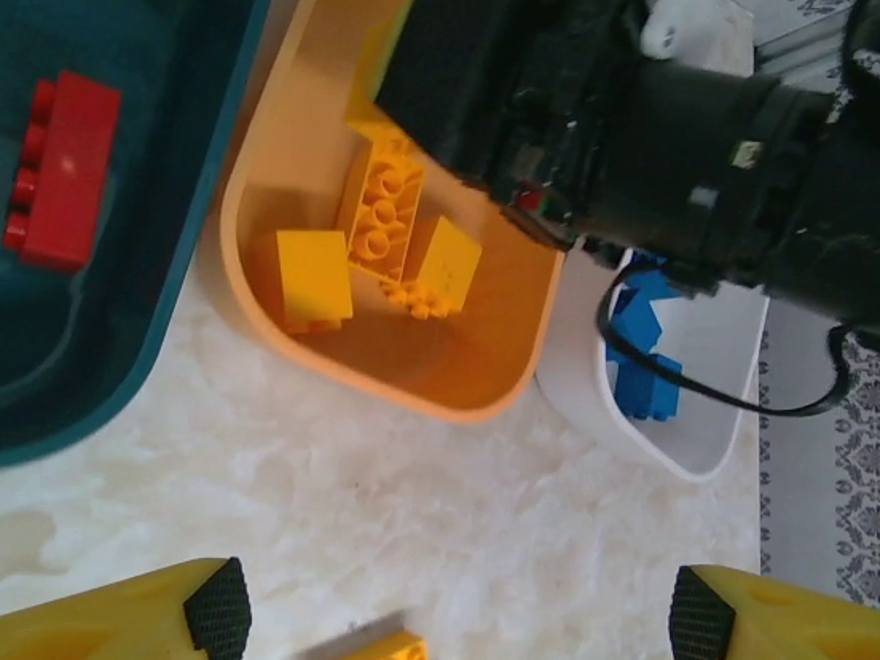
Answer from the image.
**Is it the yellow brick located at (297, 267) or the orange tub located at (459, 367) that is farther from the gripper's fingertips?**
orange tub

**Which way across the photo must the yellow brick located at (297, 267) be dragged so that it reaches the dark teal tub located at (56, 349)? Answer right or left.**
left

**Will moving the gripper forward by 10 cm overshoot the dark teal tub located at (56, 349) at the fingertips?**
no

